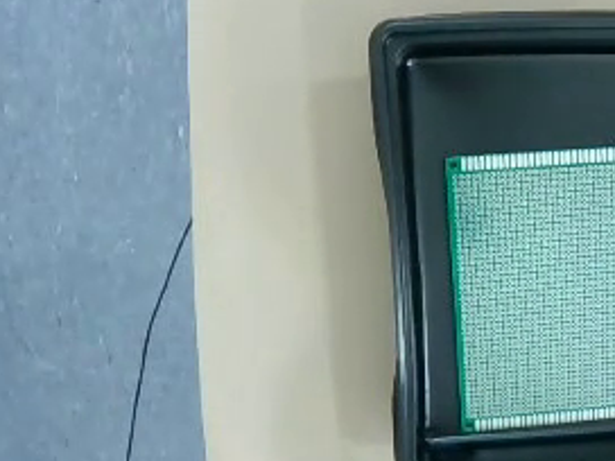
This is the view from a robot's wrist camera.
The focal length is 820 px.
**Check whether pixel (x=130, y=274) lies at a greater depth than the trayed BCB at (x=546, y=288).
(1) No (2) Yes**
(2) Yes

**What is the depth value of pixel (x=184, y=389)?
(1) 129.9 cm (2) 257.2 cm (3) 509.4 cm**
(1) 129.9 cm

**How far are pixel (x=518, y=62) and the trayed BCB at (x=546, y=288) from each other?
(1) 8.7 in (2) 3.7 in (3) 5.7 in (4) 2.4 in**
(2) 3.7 in

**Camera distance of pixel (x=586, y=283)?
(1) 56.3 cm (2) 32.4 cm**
(2) 32.4 cm

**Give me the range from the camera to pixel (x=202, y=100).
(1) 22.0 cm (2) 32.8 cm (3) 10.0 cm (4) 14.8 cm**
(2) 32.8 cm

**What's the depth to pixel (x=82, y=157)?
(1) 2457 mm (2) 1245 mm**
(2) 1245 mm

